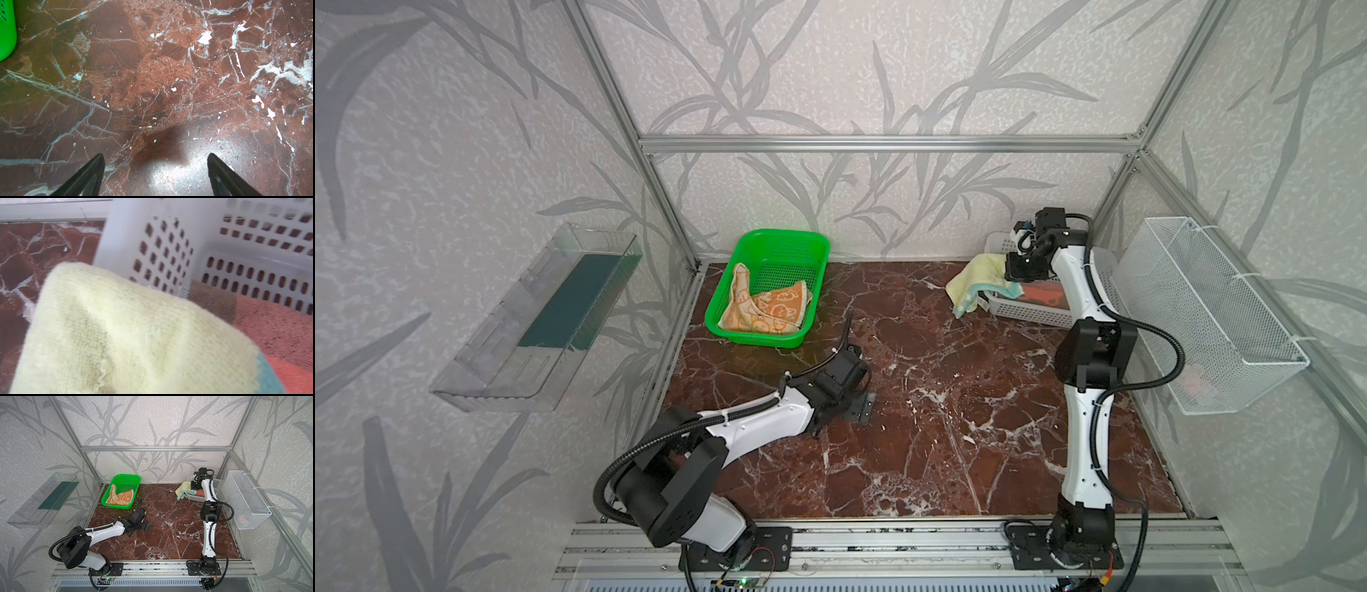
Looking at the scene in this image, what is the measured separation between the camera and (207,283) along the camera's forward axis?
0.199 m

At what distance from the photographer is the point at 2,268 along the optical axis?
10.04 inches

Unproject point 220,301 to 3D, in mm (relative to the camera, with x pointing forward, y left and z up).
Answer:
(185, -59, -6)

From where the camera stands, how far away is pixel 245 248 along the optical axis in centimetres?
19.3

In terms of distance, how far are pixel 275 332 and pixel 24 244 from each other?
0.953ft

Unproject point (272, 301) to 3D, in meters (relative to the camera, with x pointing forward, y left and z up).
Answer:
(0.181, -0.106, -0.005)

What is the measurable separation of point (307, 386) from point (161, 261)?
0.505 ft

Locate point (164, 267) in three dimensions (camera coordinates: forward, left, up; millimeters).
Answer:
(149, -6, 19)

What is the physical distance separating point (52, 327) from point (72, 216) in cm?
19.5

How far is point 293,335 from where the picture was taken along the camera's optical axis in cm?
16.6

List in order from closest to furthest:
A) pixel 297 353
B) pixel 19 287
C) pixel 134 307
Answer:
1. pixel 134 307
2. pixel 297 353
3. pixel 19 287

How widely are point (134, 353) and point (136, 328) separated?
0.010m

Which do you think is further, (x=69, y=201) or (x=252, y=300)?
(x=69, y=201)

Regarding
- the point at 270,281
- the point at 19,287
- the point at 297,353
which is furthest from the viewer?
the point at 19,287

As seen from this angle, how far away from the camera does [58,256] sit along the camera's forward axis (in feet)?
0.794

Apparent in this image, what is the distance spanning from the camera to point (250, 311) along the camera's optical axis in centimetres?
17.8

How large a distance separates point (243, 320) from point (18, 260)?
0.867ft

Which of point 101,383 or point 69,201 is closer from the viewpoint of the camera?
point 101,383

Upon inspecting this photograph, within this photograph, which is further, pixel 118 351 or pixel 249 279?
pixel 249 279

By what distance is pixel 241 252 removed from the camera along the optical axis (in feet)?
0.647

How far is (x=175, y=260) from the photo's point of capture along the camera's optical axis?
16.0cm

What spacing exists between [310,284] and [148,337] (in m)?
0.173

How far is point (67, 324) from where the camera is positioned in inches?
3.39
